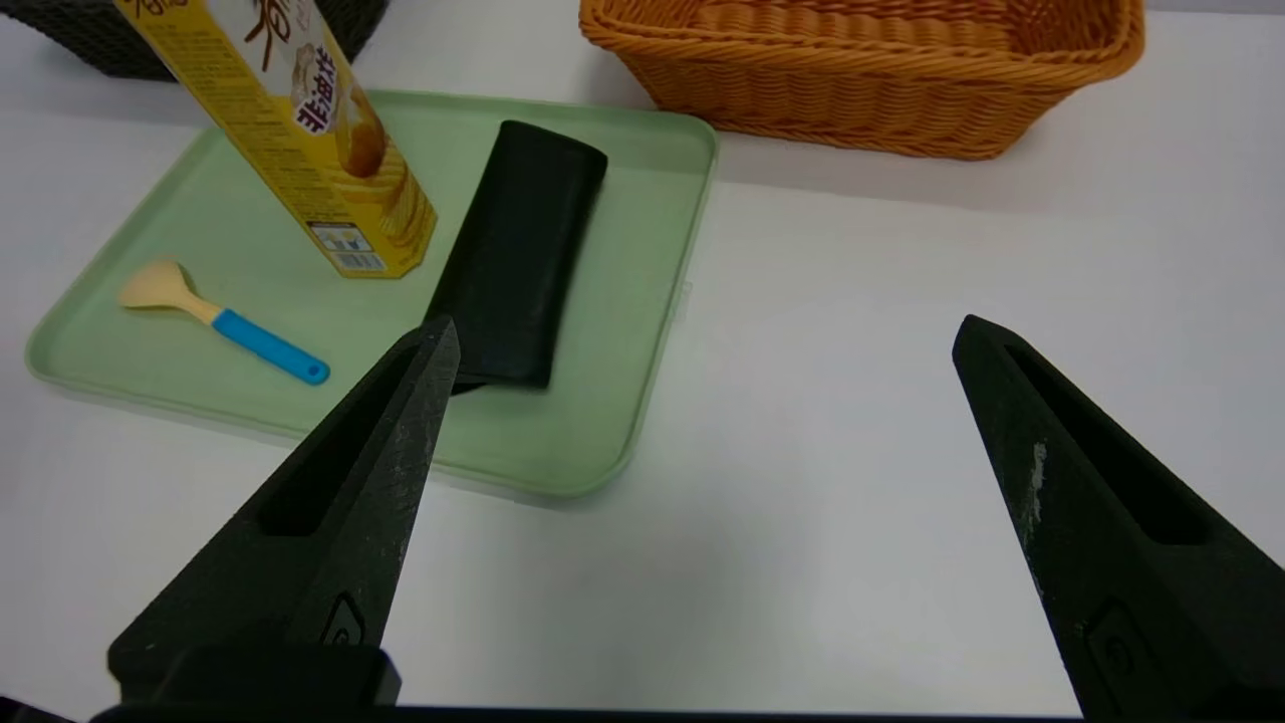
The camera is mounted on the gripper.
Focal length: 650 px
For an observer opposite the camera and looking at it, does the blue handle seen at x=278, y=352 appear to the right of the black pouch seen at x=510, y=264?

yes

In the camera image, the black pouch seen at x=510, y=264 is present on which side of the blue handle seen at x=278, y=352: right or left?

right

